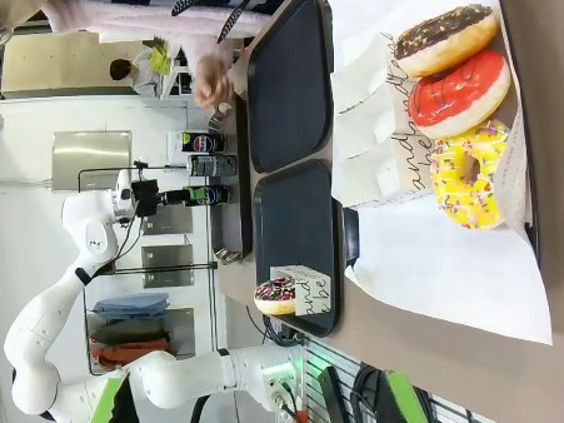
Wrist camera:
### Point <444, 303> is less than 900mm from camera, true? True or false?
true

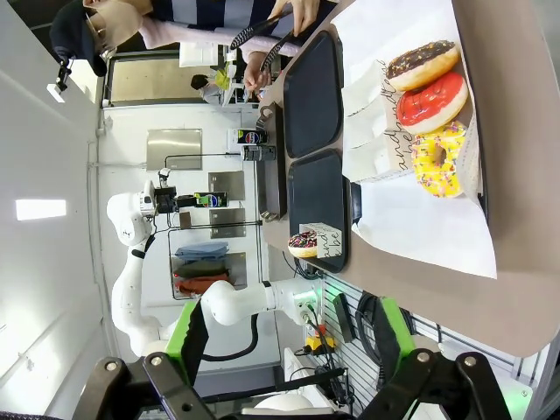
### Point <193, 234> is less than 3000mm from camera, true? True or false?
false

